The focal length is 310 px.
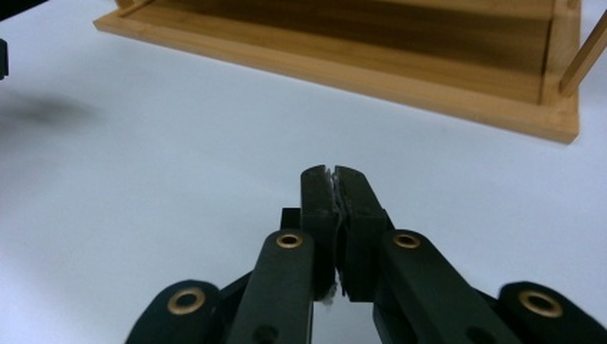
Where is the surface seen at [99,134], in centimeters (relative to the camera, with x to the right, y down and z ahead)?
(-15.8, -2.9, 24.0)

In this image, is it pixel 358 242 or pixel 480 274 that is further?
pixel 480 274

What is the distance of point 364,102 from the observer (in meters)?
0.23

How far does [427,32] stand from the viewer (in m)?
0.28

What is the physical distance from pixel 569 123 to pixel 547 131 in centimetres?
1.3

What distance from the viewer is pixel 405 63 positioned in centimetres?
25.4

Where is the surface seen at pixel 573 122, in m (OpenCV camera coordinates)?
(0.166, -0.030, 0.190)

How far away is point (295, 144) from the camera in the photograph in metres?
0.21

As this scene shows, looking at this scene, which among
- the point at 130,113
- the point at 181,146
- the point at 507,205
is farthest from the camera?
the point at 130,113

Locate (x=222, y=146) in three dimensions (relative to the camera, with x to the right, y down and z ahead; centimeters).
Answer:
(-5.6, -1.7, 21.8)

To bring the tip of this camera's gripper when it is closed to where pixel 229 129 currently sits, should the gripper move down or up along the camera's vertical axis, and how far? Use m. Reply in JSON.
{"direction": "up", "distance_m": 0.037}

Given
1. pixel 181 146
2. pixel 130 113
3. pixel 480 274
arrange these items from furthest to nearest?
pixel 130 113
pixel 181 146
pixel 480 274

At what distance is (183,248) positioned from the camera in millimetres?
170

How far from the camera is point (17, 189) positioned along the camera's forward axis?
8.28 inches

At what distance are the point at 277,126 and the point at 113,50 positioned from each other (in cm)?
22.6

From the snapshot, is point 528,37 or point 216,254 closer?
point 216,254

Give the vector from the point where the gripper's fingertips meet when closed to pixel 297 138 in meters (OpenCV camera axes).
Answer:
(-0.013, -0.030, 0.104)

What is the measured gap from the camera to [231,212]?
18.2 cm

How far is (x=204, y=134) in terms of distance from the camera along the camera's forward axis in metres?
0.23

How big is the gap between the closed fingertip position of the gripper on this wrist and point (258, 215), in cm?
7.7

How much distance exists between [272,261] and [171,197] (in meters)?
0.15

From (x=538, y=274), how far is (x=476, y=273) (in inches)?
1.09

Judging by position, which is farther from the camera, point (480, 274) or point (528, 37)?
point (528, 37)

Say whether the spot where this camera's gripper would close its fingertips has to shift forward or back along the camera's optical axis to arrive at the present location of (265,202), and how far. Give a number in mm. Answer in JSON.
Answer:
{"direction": "forward", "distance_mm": 72}

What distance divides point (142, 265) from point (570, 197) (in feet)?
0.77

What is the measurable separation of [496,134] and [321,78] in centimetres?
13.2

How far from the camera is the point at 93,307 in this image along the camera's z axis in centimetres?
15.4
